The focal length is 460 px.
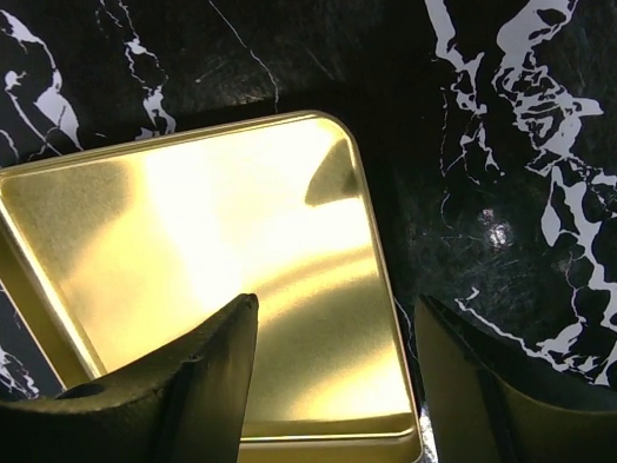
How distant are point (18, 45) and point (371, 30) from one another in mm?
131

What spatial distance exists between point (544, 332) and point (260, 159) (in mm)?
133

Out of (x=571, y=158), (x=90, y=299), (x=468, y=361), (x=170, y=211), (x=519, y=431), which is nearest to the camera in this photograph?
(x=519, y=431)

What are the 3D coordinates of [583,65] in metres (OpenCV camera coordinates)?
(0.085, -0.051, 0.137)

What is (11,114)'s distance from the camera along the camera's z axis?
7.62 inches

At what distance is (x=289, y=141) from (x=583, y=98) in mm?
99

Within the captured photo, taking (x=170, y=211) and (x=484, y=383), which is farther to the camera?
(x=170, y=211)

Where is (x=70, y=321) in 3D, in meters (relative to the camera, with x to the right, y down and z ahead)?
(-0.118, 0.045, 0.234)

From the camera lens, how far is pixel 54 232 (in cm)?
21.4

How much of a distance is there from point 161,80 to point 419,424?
188 millimetres

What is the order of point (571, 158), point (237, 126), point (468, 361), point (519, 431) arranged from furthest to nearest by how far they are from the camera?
point (237, 126), point (571, 158), point (468, 361), point (519, 431)

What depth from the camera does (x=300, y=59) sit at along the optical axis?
6.17 inches

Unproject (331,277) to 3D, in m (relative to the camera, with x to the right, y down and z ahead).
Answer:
(0.010, 0.019, 0.192)

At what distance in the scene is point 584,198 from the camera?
154mm

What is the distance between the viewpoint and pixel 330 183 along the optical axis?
0.569 feet

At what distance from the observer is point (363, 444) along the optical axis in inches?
9.08

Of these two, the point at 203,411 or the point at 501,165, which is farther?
the point at 501,165

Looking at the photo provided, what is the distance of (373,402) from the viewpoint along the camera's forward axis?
0.722 ft

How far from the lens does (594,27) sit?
0.132 m

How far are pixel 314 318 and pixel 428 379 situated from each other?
8.1 centimetres

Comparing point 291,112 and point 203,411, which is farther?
point 291,112

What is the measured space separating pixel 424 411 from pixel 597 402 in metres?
0.166

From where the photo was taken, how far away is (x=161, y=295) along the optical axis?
0.713 feet
